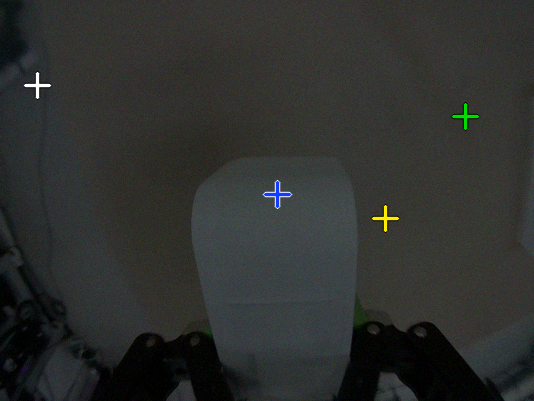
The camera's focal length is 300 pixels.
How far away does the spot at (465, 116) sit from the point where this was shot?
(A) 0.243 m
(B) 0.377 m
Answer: (A)
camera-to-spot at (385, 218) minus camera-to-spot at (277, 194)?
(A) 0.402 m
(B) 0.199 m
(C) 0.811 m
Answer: (B)
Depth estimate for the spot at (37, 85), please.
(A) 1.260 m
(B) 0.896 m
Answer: (B)
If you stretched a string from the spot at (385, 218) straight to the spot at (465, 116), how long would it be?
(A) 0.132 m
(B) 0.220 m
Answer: (A)
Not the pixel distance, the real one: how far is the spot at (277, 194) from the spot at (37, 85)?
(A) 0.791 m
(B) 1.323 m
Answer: (B)
